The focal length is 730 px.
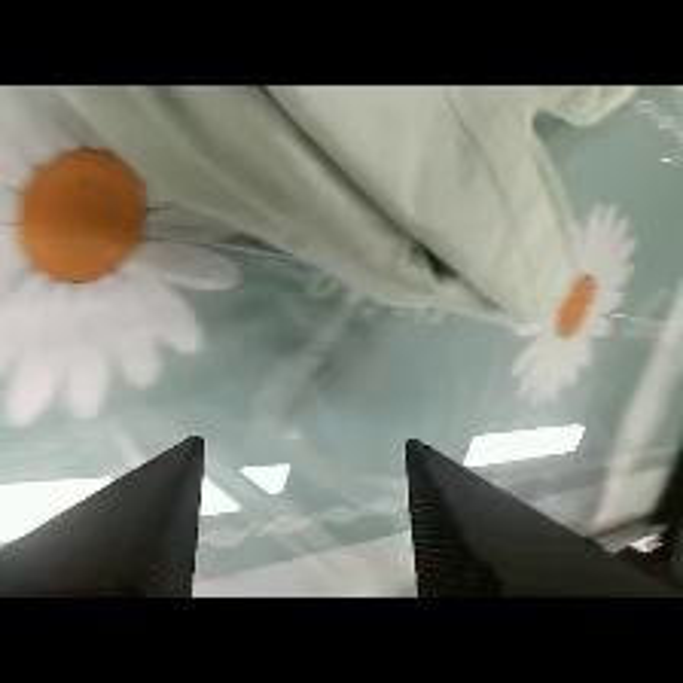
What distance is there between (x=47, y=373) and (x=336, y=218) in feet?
0.382

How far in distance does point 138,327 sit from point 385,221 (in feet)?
0.363

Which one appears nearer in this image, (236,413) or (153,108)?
(153,108)

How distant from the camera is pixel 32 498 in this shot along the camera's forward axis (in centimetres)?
22.2

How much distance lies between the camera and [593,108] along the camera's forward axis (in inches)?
14.31

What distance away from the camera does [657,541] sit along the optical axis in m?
0.682

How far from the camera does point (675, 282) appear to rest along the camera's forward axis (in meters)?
0.526

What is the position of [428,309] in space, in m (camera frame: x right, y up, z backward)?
(0.050, 0.020, -0.332)

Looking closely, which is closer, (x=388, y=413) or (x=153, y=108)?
(x=153, y=108)

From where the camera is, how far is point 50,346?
0.211 meters

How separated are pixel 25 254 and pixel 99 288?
0.024m

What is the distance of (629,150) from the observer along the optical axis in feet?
1.356

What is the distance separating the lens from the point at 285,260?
0.862 ft

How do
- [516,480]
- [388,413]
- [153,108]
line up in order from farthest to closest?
[516,480] → [388,413] → [153,108]

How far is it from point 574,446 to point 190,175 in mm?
370

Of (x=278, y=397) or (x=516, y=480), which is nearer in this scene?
(x=278, y=397)

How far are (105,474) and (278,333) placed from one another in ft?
0.262

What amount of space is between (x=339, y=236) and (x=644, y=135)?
243mm

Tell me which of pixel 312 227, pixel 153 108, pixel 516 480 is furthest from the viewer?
pixel 516 480

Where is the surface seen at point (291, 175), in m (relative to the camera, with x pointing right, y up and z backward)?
(-0.009, 0.060, -0.247)

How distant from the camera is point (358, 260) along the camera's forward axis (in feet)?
0.939

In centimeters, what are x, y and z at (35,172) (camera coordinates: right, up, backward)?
(-7.5, 4.8, -19.4)

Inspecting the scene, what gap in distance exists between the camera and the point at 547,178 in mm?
362
